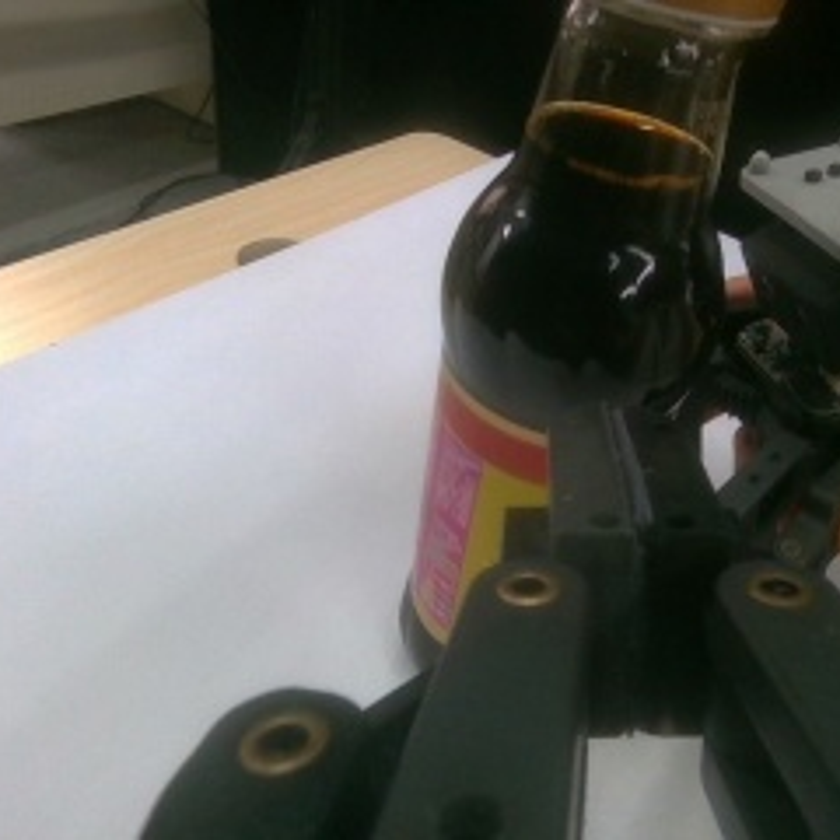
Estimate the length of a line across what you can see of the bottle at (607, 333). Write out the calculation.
Real size ≈ 5.8 cm
Endpoints: (441, 301), (702, 352)
Size in the image = sqrt((702 - 441)^2 + (352 - 301)^2) = 266 px
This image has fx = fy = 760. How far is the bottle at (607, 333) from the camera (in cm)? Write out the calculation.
Depth = focal length * real size / size in the image = 760 * 5.8 / 266 = 16.6 cm
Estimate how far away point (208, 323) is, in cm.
37.7
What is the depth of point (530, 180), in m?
0.15
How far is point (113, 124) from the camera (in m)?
1.92
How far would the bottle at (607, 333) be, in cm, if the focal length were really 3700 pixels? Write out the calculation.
Depth = focal length * real size / size in the image = 3700 * 5.8 / 266 = 80.7 cm
